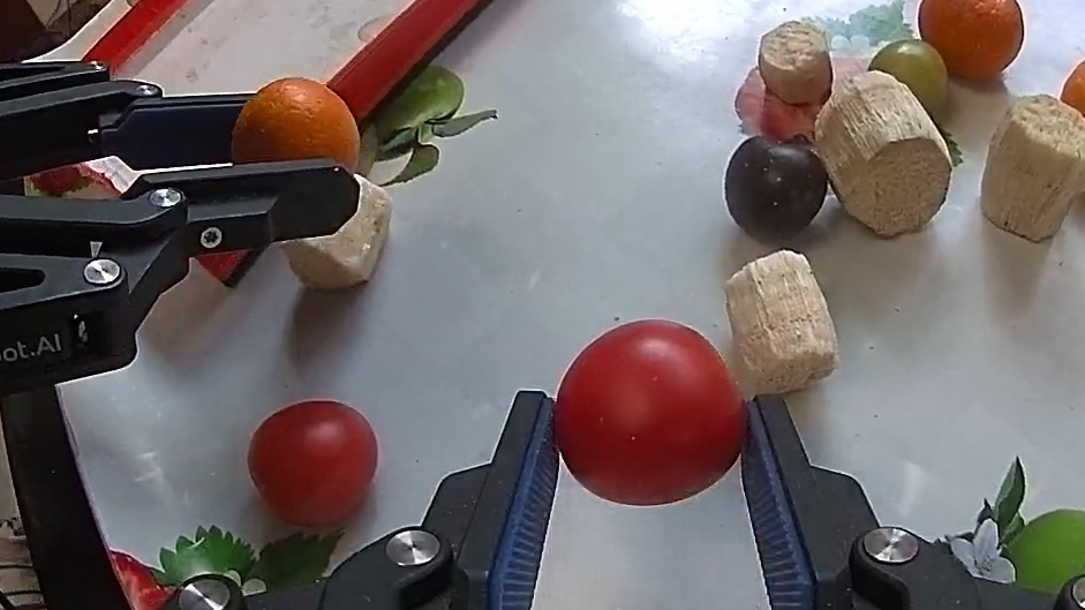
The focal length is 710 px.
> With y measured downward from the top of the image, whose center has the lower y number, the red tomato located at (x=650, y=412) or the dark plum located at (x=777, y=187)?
the dark plum
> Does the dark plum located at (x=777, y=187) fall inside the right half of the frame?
yes
